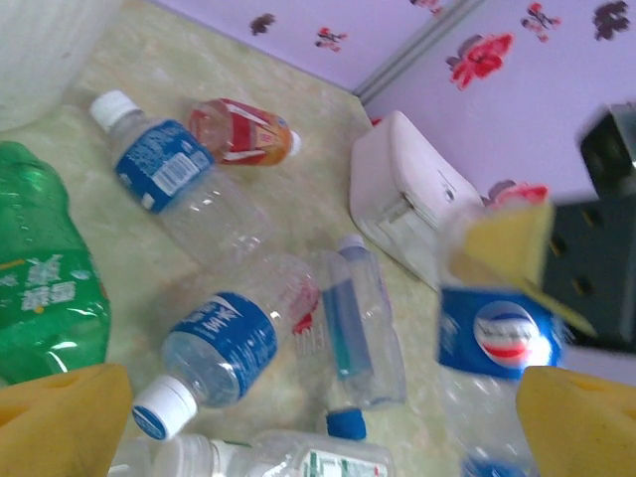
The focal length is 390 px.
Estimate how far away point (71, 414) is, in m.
0.071
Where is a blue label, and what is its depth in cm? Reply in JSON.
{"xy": [166, 158], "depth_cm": 27.8}
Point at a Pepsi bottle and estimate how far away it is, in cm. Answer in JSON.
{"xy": [498, 333], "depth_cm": 17.9}
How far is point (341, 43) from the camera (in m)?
0.695
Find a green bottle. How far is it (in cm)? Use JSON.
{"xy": [54, 300], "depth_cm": 18.2}
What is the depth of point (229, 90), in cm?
48.0
